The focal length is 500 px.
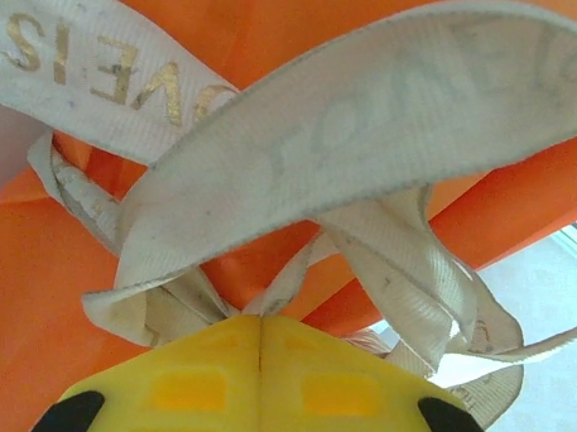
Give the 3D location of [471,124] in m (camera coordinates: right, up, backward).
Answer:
(0.025, 0.013, -0.069)

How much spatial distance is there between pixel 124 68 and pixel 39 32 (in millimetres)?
15

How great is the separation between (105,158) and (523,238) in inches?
4.39

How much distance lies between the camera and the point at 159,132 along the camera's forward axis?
0.083 metres

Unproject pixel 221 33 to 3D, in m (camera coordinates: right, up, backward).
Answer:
(-0.011, 0.031, -0.082)

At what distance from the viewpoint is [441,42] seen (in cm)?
6.8

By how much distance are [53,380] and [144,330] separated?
1.03 inches

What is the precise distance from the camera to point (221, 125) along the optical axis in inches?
3.00

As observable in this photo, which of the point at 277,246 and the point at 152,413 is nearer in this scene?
the point at 152,413

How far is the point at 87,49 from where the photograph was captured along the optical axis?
78 mm

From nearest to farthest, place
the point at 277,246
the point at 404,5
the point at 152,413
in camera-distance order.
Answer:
the point at 152,413, the point at 404,5, the point at 277,246

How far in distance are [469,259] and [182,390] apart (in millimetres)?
95

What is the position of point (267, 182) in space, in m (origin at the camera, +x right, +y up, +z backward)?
(-0.003, 0.005, -0.075)

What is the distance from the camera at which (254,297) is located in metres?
0.106

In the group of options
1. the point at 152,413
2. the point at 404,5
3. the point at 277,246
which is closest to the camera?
the point at 152,413

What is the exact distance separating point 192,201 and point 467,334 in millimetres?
61

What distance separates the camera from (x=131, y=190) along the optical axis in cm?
8.6

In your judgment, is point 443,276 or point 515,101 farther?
point 443,276

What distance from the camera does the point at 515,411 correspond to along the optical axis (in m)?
0.662

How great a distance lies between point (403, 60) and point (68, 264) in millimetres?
76

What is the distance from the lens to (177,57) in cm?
7.9

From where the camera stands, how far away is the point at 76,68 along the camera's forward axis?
80 mm

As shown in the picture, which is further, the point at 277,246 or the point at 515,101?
the point at 277,246
